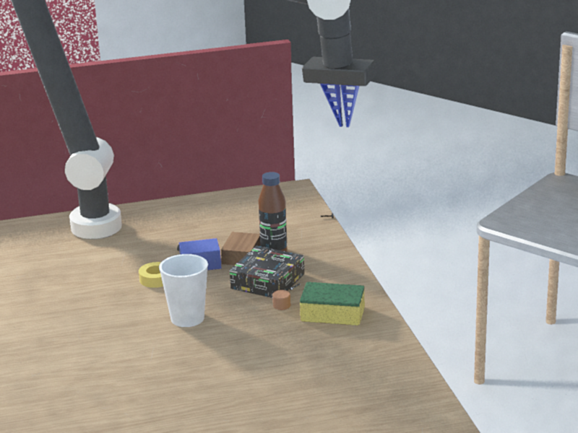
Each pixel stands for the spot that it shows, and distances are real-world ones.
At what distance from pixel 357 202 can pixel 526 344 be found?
103.4cm

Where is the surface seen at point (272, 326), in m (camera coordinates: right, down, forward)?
(-0.026, 0.176, 2.112)

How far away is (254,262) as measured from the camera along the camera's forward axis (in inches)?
87.86

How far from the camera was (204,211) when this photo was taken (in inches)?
98.53

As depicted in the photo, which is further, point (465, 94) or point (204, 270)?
point (465, 94)

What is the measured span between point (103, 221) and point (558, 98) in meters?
1.51

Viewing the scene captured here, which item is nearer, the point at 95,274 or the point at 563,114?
the point at 95,274

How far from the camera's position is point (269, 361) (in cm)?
201.8

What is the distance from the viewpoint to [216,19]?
573.5 centimetres

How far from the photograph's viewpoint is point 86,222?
7.868 ft

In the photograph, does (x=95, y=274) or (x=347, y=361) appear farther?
(x=95, y=274)

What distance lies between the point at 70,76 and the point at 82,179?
0.19 m

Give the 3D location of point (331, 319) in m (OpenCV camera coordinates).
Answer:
(0.069, 0.164, 2.108)

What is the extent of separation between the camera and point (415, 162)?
188.23 inches

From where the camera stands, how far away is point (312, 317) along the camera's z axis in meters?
2.11

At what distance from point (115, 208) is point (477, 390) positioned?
4.481 feet

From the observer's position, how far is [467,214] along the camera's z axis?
437.7 cm
